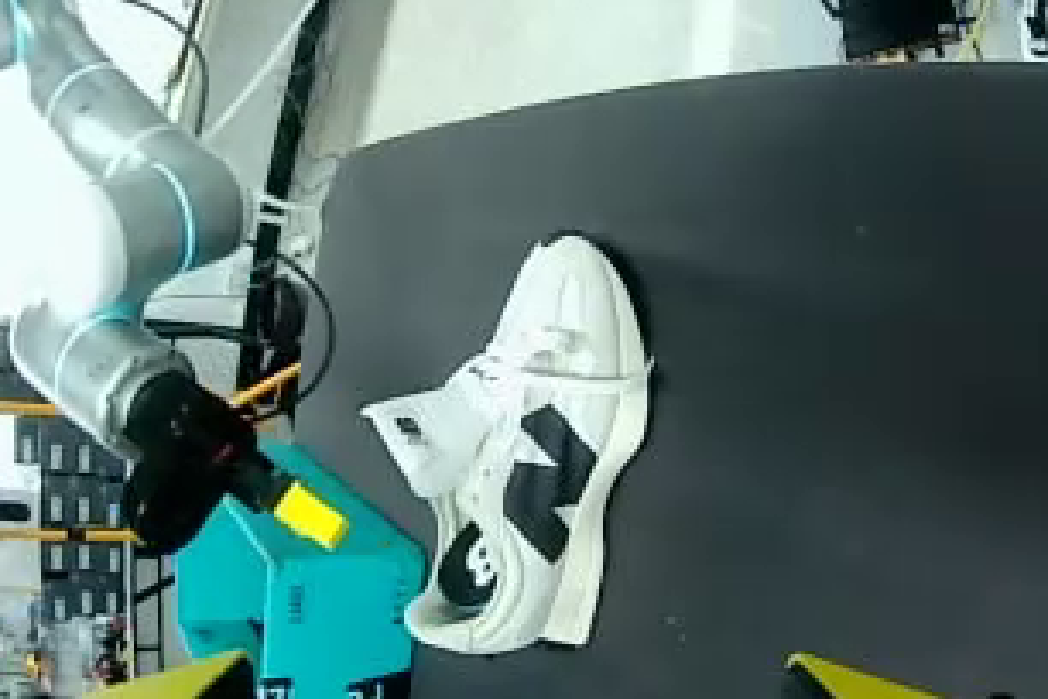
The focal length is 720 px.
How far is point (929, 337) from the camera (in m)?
0.31
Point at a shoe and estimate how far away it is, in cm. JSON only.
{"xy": [508, 447], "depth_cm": 44.5}
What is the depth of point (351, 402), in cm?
81.8
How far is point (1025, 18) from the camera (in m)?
0.72
